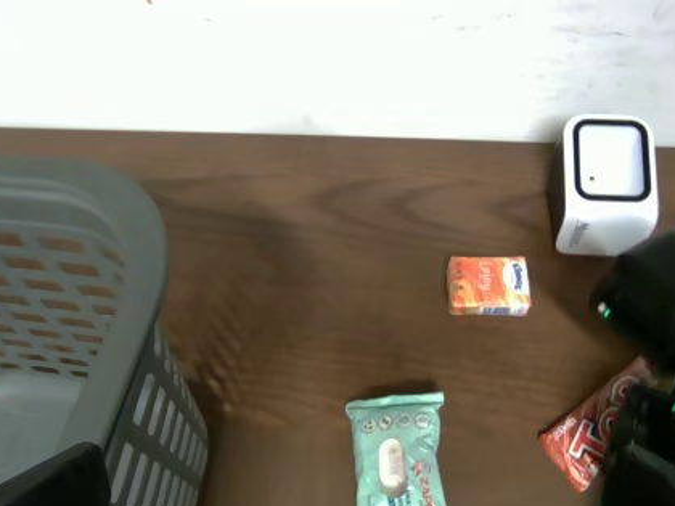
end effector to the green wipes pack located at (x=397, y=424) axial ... 10.5 inches
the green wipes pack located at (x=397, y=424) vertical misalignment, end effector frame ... down 8.5 inches
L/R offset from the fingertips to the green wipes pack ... right 1.5 inches
